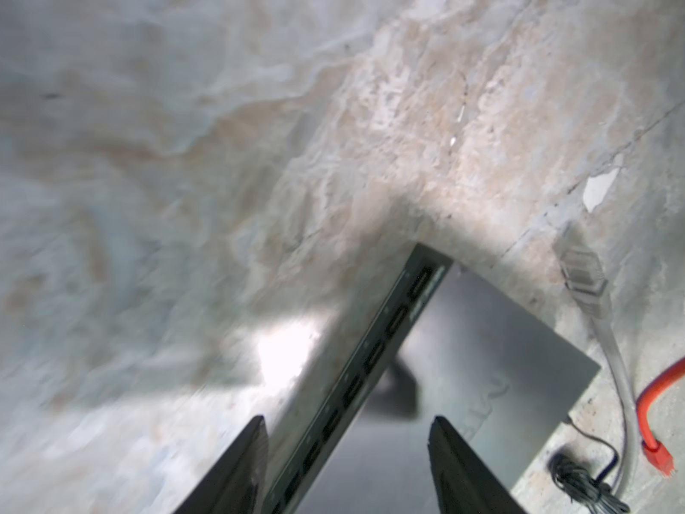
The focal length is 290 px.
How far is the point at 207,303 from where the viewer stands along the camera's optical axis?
0.09 meters

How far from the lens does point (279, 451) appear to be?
118mm

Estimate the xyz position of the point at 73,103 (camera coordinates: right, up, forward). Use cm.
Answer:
(-6.4, 3.5, 7.1)

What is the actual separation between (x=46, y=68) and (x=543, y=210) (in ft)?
0.54

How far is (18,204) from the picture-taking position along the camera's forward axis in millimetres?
74

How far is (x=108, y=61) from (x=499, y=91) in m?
0.12

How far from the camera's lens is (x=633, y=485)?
0.760 feet

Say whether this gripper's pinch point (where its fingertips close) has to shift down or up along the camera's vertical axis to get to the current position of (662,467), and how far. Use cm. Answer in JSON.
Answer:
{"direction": "down", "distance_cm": 9.7}

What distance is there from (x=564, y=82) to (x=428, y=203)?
2.61 inches

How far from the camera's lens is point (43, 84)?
0.07m

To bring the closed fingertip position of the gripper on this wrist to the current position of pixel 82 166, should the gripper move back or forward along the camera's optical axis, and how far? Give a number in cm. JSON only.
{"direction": "back", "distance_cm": 1.8}

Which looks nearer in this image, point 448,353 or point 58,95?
point 58,95

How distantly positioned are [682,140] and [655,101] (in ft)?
0.10

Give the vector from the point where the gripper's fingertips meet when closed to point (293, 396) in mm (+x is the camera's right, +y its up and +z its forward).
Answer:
(-20, 2, 19)

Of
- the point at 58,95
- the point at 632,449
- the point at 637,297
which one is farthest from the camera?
the point at 632,449

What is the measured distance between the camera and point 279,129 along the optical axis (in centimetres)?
8.5

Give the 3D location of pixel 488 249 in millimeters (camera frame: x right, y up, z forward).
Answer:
(61, 3, 119)

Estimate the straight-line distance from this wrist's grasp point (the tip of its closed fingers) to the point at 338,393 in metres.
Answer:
0.02

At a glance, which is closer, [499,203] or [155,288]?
[155,288]

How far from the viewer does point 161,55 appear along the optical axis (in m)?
0.07

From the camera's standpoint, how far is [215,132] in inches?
3.18

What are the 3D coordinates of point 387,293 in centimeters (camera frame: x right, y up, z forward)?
(1.8, -1.3, 11.1)

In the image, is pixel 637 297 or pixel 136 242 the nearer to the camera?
pixel 136 242

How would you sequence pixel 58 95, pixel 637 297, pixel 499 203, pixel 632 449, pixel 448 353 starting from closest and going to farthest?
pixel 58 95, pixel 448 353, pixel 499 203, pixel 637 297, pixel 632 449

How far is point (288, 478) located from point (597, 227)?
0.17 m

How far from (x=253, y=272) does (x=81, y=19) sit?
0.07 m

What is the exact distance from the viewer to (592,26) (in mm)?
103
